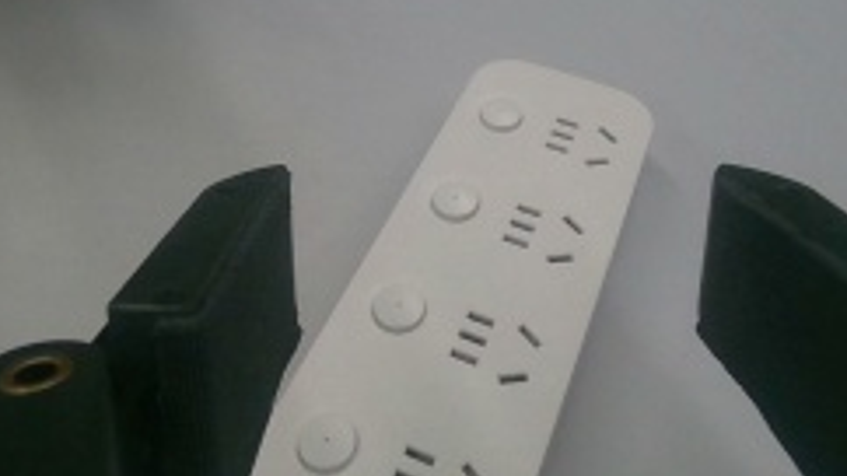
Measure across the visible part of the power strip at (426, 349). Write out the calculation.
Real span ≈ 6.7 cm
Endpoints: (341, 303), (556, 421)
Span in pixels = √((556 − 341)² + (421 − 303)²) = 245 px
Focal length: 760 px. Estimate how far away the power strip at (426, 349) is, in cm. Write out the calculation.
Depth = focal length × real span ÷ span in pixels = 760 × 6.7 ÷ 245 = 20.8 cm
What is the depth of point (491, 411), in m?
0.198
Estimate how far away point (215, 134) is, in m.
0.303
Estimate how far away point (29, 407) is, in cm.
6.1
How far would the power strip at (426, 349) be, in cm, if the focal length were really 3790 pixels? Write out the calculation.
Depth = focal length × real span ÷ span in pixels = 3790 × 6.7 ÷ 245 = 103.6 cm
